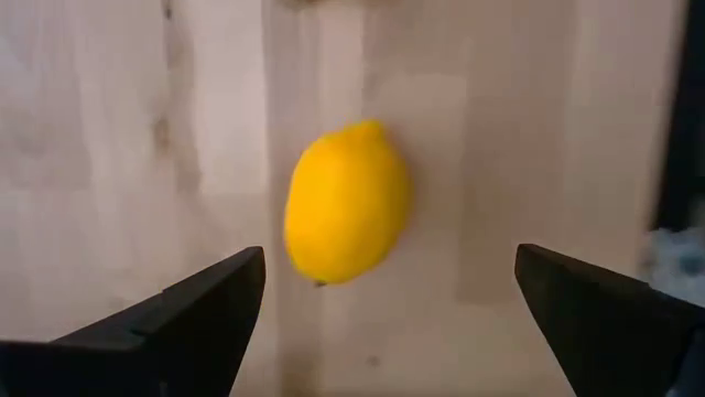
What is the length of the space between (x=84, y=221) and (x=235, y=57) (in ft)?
0.385

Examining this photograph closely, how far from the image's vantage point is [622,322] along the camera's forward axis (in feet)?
0.220

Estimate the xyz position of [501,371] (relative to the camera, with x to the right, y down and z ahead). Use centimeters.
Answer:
(7.9, 9.1, 19.2)

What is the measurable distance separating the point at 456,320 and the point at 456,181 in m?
0.074

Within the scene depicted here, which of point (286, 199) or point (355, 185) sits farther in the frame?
point (286, 199)

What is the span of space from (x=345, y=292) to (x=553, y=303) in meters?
0.115

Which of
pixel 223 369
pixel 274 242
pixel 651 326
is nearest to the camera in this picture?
pixel 651 326

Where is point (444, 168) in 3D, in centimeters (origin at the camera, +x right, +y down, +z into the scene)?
(4.3, -1.7, 17.2)

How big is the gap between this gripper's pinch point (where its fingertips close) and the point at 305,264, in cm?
4.2

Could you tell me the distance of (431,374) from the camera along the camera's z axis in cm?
19.4

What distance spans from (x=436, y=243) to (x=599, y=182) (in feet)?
0.273

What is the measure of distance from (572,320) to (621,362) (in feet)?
0.045

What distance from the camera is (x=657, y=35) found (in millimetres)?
157

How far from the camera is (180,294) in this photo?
0.073 meters

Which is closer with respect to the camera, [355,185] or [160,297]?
[160,297]

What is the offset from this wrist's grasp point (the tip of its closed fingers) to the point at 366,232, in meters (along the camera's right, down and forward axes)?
(-0.006, -0.008, 0.026)

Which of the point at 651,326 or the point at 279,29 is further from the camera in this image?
the point at 279,29

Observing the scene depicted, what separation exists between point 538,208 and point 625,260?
5.3cm

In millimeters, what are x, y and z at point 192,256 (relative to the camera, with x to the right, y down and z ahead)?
(-86, 28, 187)

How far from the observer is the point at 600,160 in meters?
0.168

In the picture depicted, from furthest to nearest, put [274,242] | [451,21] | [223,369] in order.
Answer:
[274,242], [451,21], [223,369]

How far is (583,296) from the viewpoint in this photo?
0.077 metres

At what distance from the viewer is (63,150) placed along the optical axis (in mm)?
179

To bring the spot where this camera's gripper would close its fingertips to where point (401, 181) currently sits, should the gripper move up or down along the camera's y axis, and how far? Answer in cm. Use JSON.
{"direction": "up", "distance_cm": 2.8}

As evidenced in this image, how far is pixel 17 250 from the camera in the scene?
190mm

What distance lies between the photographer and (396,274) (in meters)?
0.184

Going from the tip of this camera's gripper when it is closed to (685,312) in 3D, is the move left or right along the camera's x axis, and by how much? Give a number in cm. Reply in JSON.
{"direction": "right", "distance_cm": 4.9}
